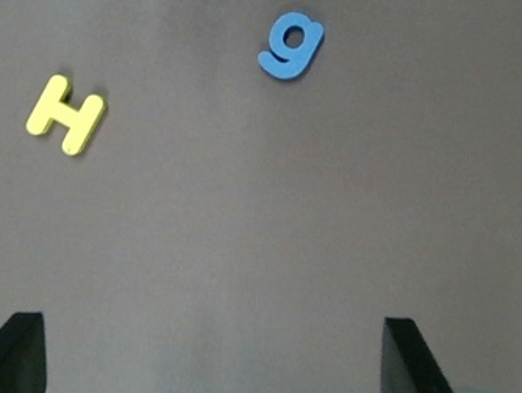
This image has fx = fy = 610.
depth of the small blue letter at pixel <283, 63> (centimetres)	29.6
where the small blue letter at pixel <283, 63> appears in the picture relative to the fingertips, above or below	above
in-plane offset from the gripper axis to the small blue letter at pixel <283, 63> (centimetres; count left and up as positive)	-2.6, 7.8
